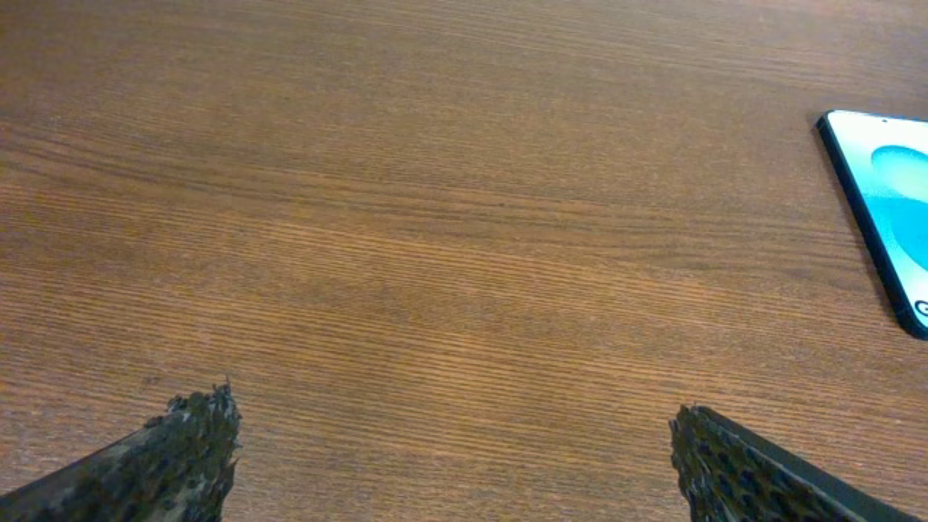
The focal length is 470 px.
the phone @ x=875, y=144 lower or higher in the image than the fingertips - Higher
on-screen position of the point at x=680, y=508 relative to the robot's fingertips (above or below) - Below
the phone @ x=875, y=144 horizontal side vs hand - Right
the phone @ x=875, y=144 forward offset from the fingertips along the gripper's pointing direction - 0.22 meters
